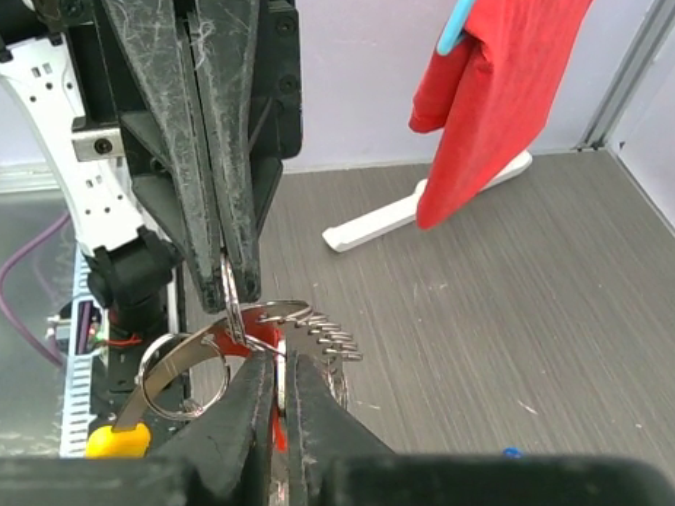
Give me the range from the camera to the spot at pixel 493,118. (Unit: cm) I'd estimate 57.2 cm.
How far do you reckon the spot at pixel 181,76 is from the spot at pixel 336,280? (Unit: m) 0.615 m or so.
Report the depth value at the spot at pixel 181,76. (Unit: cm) The camera is 14.1 cm from the spot at pixel 181,76.
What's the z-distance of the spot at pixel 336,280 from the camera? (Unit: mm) About 750 mm from the camera.
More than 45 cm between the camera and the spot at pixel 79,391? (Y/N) Y
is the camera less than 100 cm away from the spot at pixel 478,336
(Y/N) Y
